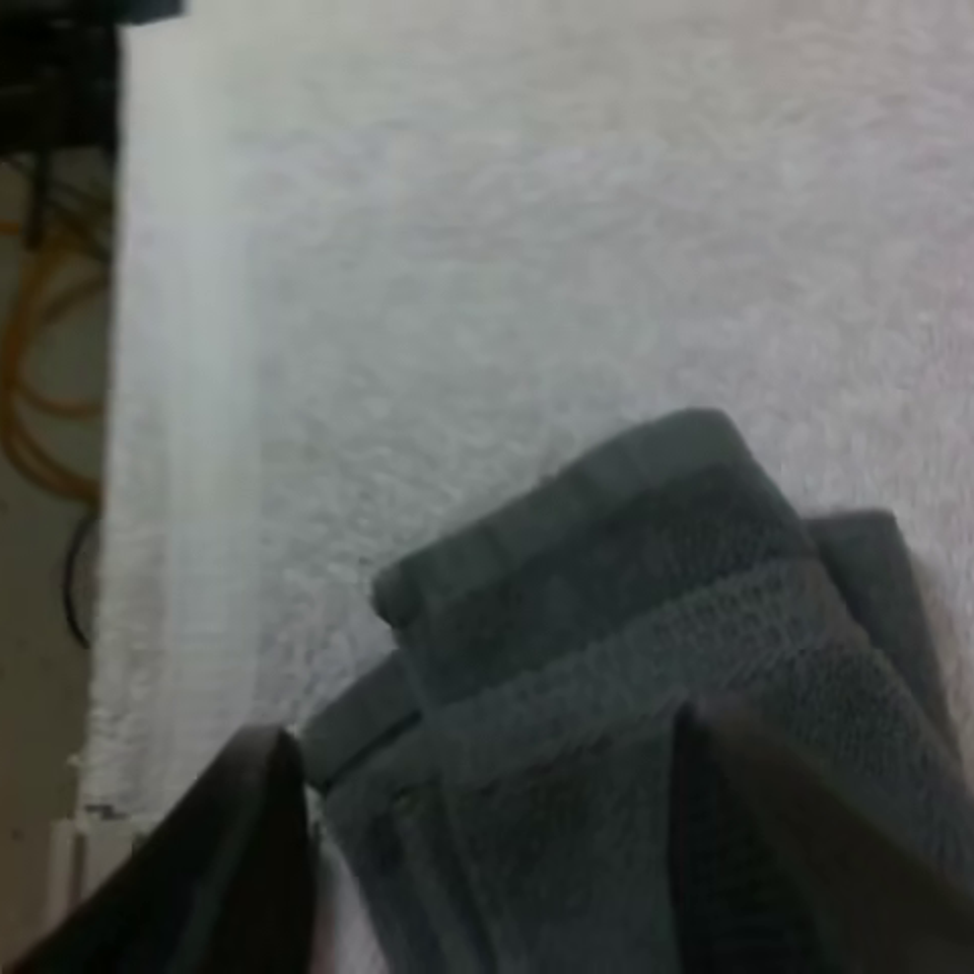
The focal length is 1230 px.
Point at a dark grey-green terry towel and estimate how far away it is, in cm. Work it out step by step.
Pixel: (656, 579)
Edge pixels: (346, 852), (925, 642)
Apparent size = sqrt((925 - 346)**2 + (852 - 642)**2) = 616 px
Actual size ~ 15.8 cm
Distance from the camera = focal length * actual size / apparent size = 1230 * 15.8 / 616 = 31.5 cm
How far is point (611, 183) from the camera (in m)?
0.382
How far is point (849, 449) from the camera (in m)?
0.346
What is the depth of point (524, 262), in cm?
38.2
